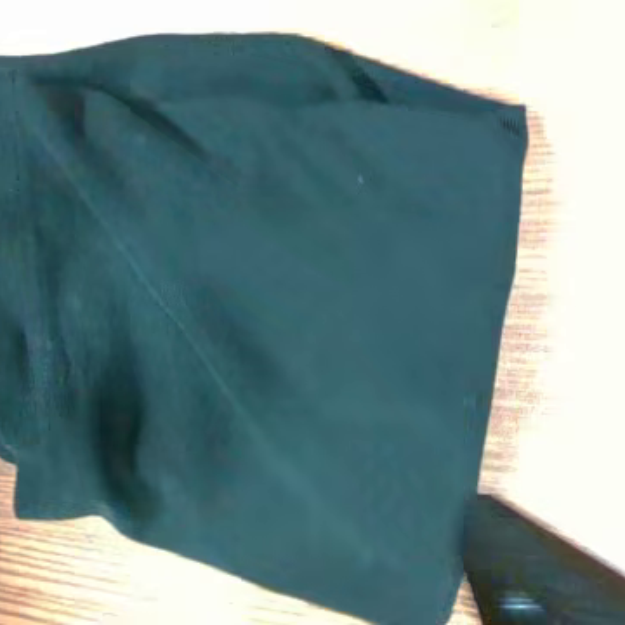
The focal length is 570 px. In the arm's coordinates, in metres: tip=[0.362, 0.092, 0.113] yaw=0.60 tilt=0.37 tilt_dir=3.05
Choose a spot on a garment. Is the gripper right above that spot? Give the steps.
Garment: pixel (134, 252)
Going straight down, the gripper lands at: (328, 349)
Offset right in the image ≈ -0.071 m
Offset up in the image ≈ 0.033 m
Image right, in the arm's axes = (cos(yaw), sin(yaw)) = (cos(0.60), sin(0.60)) = (0.825, 0.565)
Image up, in the arm's axes = (-sin(yaw), cos(yaw)) = (-0.565, 0.825)
Move = offset right × image right + offset up × image up = -0.071 × (0.825, 0.565) + 0.033 × (-0.565, 0.825) = (-0.077, -0.013) m
Target = tip + move = (0.362, 0.092) + (-0.077, -0.013) = (0.285, 0.079) m
Length of the move = √((-0.077)² + (-0.013)²) = 0.078 m
Lined up (within 0.02 m)? 0.078 ≥ 0.02, so no
